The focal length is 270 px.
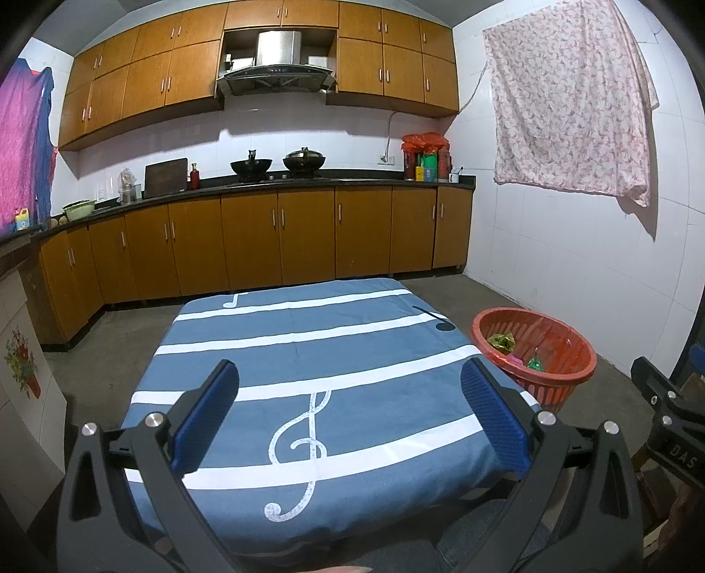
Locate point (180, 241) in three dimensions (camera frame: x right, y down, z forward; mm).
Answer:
(-1117, -305, 1504)

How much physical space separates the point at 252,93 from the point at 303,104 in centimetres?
45.0

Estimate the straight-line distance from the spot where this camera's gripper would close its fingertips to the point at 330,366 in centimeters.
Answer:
26.9

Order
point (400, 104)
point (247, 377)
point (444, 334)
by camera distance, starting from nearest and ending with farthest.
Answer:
point (247, 377) < point (444, 334) < point (400, 104)

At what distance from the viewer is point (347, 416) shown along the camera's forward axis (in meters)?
0.297

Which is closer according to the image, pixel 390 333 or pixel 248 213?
pixel 390 333

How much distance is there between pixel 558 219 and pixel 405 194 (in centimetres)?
107.7

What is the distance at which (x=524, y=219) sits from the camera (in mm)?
1530

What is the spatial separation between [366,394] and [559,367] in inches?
18.69

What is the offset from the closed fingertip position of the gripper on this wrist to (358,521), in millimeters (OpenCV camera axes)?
(6, 183, 53)

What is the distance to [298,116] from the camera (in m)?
1.900

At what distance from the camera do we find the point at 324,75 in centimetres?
151.3

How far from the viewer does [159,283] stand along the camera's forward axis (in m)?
1.540

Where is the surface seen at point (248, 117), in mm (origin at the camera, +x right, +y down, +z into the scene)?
(-841, -1394, 1779)

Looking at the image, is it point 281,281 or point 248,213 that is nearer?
point 248,213

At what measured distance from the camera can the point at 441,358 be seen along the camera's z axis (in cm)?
39.4

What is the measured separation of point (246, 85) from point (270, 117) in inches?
14.46

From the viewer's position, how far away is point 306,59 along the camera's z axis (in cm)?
166.6

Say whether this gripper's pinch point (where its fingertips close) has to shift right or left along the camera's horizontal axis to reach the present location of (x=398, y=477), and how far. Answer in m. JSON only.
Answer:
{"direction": "right", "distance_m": 0.046}

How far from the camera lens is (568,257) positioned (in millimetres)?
1226

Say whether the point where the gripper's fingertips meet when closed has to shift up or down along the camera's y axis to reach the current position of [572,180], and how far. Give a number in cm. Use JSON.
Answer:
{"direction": "up", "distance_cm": 65.7}

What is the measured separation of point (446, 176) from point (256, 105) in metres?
1.740

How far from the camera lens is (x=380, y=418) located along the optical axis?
290mm

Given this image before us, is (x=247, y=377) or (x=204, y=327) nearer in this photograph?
(x=247, y=377)

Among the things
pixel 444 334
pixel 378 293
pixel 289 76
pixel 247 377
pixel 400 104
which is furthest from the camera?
pixel 400 104

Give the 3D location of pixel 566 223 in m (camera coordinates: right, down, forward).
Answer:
(1.269, -0.385, 1.199)

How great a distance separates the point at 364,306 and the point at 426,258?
1.647m
